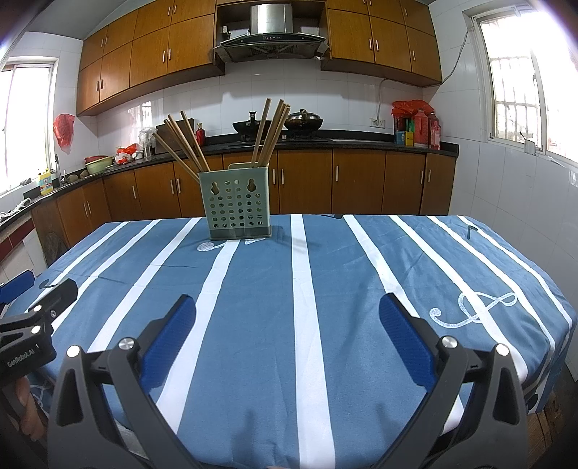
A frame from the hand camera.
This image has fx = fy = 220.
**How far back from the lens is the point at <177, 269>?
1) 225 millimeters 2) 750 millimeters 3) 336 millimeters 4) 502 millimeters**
3) 336 millimeters

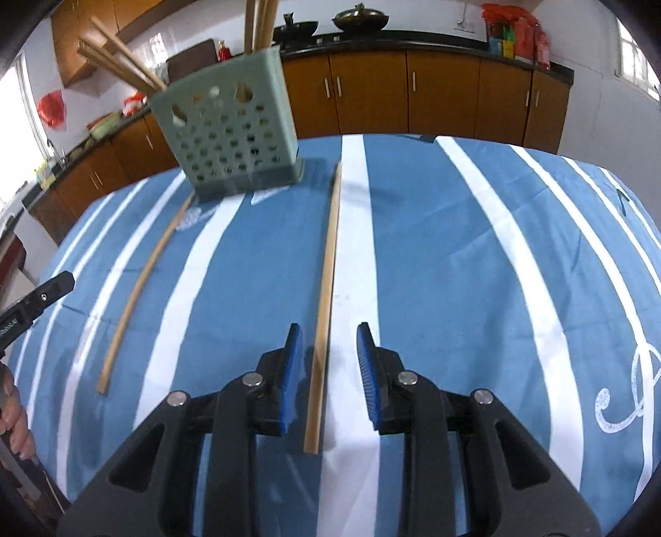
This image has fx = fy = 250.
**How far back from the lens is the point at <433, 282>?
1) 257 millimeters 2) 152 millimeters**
2) 152 millimeters

